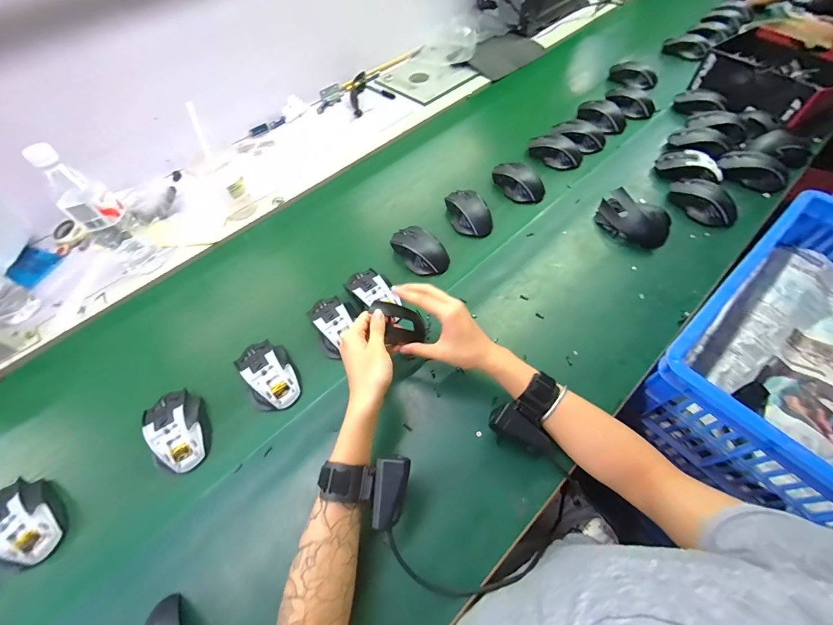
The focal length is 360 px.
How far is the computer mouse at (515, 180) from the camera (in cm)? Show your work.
Endpoints: (494, 183), (542, 183)
True size ≈ 9.8 cm
Apparent size = 542 - 494 = 48 px
Distance = focal length · true size / apparent size = 360 · 9.8 / 48 = 73.5 cm
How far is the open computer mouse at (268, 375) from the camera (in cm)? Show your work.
Endpoints: (253, 344), (288, 408)
True size ≈ 10.8 cm
Apparent size = √((288 - 253)² + (408 - 344)²) = 73 px
Distance = focal length · true size / apparent size = 360 · 10.8 / 73 = 53.3 cm
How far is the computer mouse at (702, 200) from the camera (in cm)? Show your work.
Endpoints: (668, 190), (737, 214)
True size ≈ 13.5 cm
Apparent size = √((737 - 668)² + (214 - 190)²) = 73 px
Distance = focal length · true size / apparent size = 360 · 13.5 / 73 = 66.6 cm
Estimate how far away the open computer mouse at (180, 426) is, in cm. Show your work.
Endpoints: (180, 389), (179, 474)
True size ≈ 11.5 cm
Apparent size = √((180 - 179)² + (474 - 389)²) = 85 px
Distance = focal length · true size / apparent size = 360 · 11.5 / 85 = 48.7 cm
